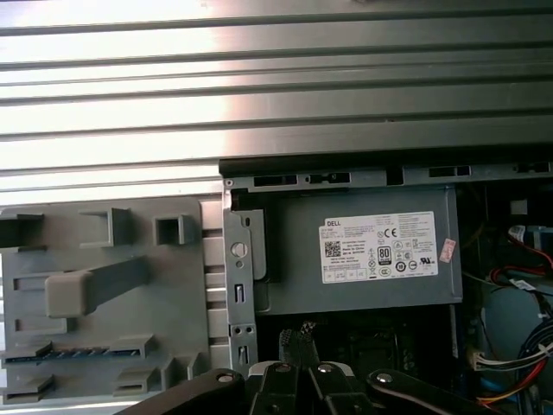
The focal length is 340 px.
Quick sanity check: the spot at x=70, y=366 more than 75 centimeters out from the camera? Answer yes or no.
No.
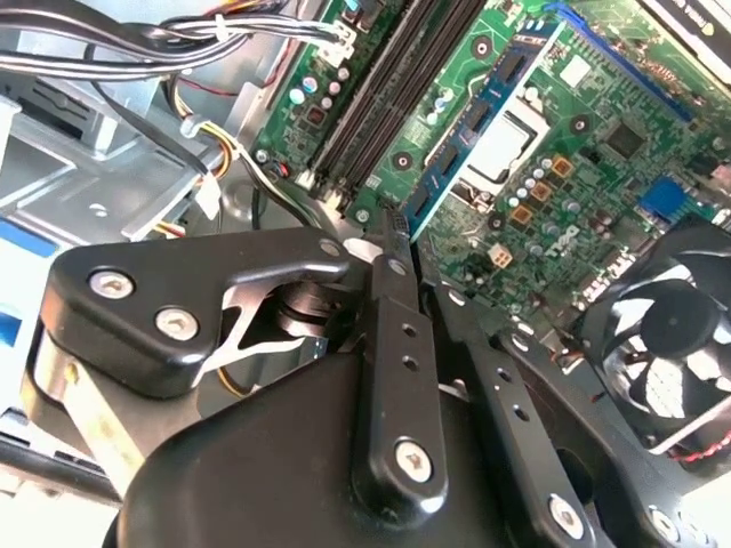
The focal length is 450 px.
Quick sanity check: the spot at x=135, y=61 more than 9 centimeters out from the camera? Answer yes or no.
Yes.
